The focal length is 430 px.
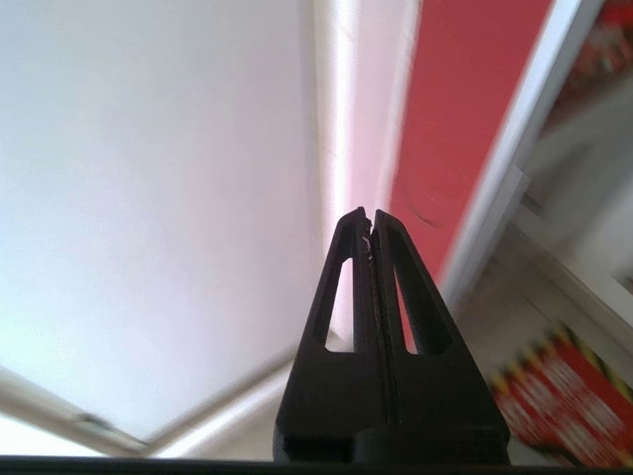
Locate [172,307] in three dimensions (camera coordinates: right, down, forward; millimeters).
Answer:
(-218, 107, 664)

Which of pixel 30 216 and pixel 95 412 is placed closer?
pixel 30 216

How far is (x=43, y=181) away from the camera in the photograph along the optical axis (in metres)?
0.425

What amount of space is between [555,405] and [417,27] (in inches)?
47.95

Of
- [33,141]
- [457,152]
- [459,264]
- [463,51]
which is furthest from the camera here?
[459,264]

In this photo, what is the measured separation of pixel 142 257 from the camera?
0.562 meters

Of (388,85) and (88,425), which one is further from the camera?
(88,425)

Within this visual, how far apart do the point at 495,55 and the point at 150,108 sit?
0.345 meters

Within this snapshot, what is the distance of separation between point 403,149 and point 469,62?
0.182 metres

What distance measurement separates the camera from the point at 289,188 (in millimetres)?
643

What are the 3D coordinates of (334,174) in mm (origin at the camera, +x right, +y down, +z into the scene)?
(28, -94, 650)

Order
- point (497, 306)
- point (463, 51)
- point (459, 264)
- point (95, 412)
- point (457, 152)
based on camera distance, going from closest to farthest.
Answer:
point (463, 51)
point (457, 152)
point (459, 264)
point (95, 412)
point (497, 306)

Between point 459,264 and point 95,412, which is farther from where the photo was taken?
point 95,412

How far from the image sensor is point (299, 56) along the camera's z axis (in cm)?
50.0

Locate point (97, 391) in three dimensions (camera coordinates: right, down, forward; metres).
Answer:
(-0.347, 0.246, 0.696)

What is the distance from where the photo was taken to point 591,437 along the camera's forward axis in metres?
1.194

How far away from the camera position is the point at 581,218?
3.275ft

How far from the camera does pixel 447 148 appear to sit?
0.542 metres

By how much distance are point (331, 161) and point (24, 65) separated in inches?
14.92

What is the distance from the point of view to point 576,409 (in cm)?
123.8

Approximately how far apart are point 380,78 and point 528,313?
3.788 feet

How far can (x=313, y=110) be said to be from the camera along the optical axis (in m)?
0.569

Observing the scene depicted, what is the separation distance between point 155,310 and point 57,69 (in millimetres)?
374
